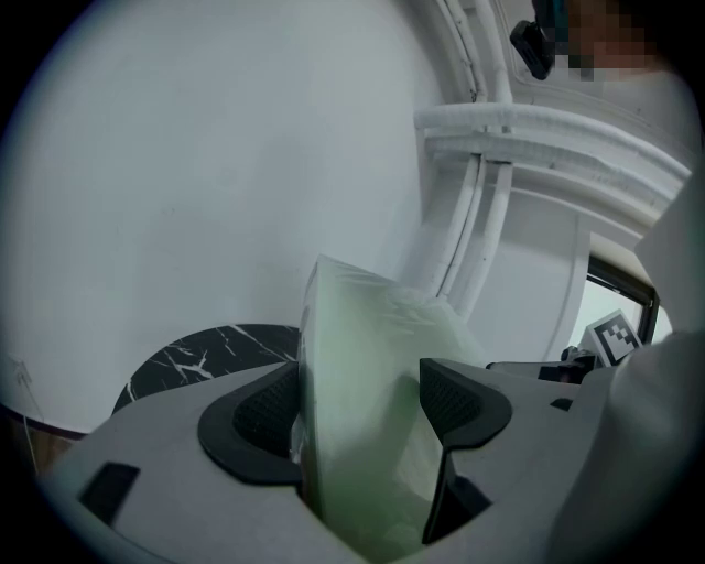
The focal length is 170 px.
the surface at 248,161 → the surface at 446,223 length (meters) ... 1.121
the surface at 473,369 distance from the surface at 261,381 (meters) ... 0.101
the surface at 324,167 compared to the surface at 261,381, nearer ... surface at 261,381
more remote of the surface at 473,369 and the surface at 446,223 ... surface at 446,223
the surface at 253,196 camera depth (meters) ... 0.387
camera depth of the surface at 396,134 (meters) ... 0.646
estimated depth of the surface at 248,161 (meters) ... 0.337
